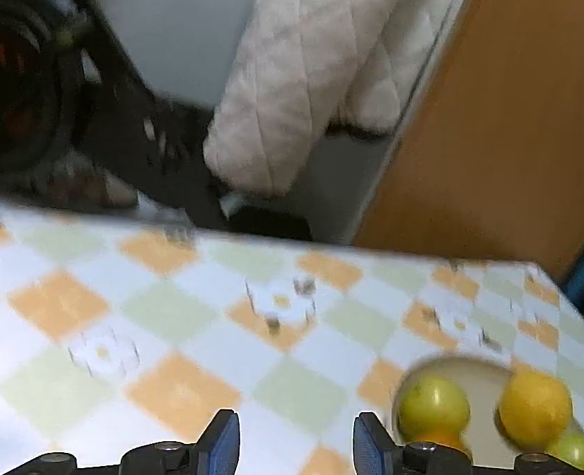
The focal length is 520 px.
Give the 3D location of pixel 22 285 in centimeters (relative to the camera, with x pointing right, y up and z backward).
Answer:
(-18.5, -2.8, -32.0)

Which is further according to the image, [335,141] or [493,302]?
[335,141]

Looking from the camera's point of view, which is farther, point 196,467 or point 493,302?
point 493,302

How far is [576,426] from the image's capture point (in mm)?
342

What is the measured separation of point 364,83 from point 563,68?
32.0cm

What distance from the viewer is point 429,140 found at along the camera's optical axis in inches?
25.45

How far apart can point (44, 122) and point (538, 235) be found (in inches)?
39.87

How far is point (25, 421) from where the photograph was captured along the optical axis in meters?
0.236

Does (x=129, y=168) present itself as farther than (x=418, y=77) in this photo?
Yes

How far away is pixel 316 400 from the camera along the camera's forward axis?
32.5 cm

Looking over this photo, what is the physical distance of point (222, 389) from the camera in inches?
12.08

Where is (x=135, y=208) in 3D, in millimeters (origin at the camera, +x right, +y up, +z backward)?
(-420, 83, -1351)

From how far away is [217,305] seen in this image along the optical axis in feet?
1.227

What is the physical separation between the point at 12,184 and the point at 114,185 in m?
0.281

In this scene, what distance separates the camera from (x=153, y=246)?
411 mm

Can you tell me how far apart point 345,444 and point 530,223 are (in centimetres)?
49.8

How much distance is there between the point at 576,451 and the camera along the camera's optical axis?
0.956ft
